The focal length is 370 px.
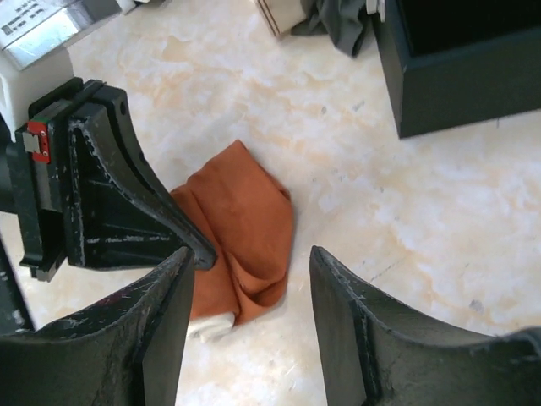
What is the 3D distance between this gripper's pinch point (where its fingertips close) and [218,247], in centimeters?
11.1

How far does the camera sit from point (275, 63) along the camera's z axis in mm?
308

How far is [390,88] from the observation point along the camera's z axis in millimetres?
256

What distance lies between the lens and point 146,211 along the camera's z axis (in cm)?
20.5

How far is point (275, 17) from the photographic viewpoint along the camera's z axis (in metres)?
0.283

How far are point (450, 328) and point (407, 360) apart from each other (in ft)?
0.089

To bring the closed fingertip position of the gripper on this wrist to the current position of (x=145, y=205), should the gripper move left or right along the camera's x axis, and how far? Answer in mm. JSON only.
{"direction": "left", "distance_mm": 62}

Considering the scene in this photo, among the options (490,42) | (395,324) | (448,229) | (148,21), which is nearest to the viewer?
(395,324)

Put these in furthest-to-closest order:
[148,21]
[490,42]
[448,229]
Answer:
[148,21]
[448,229]
[490,42]

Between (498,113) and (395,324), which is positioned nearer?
(395,324)

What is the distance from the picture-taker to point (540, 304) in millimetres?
202

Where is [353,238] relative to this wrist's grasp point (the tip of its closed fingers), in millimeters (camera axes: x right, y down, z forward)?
(62, 2, 94)

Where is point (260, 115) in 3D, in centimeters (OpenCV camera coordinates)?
(-0.8, -7.1, 29.6)

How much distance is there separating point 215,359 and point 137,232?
10.1cm

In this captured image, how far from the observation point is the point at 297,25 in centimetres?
30.4

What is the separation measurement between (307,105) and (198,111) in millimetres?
96

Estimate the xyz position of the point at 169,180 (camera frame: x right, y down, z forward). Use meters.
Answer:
(-0.084, -0.019, 0.302)

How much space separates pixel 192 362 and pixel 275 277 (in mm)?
83

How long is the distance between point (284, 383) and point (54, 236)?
163mm

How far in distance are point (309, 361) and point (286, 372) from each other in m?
0.017

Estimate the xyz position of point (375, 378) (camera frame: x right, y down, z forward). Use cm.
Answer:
(2.0, 3.4, 7.0)

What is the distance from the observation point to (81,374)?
54 mm

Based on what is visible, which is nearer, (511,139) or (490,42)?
(490,42)

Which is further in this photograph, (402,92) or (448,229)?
(448,229)

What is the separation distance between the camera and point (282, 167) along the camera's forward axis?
27.5 cm

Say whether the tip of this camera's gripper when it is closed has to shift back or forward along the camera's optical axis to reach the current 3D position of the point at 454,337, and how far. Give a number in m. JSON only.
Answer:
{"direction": "back", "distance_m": 0.082}

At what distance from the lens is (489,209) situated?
225 millimetres
